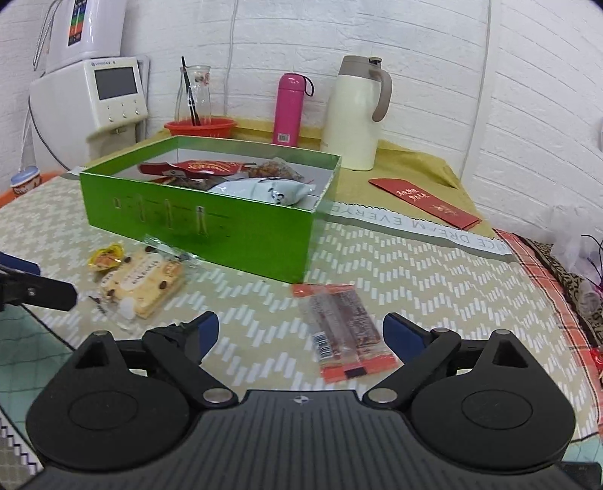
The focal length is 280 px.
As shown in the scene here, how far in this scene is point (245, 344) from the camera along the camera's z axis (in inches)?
7.08

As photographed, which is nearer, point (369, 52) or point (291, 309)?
point (291, 309)

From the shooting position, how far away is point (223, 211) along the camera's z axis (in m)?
0.22

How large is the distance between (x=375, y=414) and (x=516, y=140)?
2.709 ft

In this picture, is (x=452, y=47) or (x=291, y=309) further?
(x=452, y=47)

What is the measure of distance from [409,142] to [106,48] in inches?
35.68

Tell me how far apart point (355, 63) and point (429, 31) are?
0.25 m

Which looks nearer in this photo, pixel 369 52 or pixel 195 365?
pixel 195 365

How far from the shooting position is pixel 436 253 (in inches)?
12.32

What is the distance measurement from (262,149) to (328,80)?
37.1cm

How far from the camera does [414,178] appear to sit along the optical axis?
0.61m

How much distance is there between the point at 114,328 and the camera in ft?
0.55

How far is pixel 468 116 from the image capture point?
0.57m

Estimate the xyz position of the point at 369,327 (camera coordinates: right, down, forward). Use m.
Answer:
(0.050, 0.060, 0.196)

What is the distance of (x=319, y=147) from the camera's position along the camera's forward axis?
0.69 m

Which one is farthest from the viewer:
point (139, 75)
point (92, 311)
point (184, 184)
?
point (139, 75)

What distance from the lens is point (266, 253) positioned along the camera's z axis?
0.23 metres

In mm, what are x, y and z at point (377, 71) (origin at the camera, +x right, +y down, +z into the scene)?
(154, -354, 480)

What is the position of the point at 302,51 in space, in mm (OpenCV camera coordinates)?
(3, -489, 589)

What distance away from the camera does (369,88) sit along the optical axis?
20.19 inches

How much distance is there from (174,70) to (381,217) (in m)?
0.75

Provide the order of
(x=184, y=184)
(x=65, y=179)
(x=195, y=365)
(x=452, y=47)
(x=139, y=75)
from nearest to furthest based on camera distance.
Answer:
(x=195, y=365)
(x=184, y=184)
(x=65, y=179)
(x=452, y=47)
(x=139, y=75)

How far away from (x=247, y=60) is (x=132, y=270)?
2.175 feet
